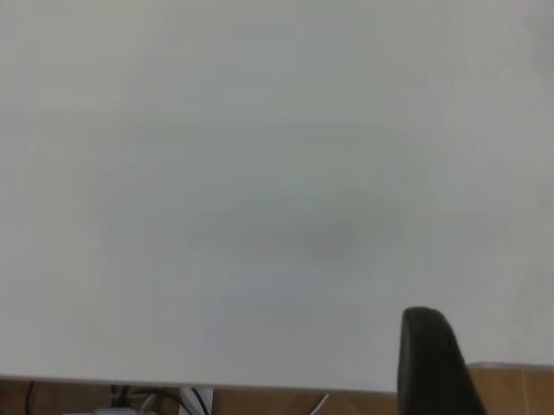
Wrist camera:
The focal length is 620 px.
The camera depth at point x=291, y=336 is 46.6cm.
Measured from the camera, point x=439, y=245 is 49.3cm away.
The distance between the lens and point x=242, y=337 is 46.6cm.
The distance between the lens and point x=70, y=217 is 51.2cm.
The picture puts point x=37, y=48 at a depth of 58.6cm.
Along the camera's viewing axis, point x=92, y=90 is 56.5cm out.
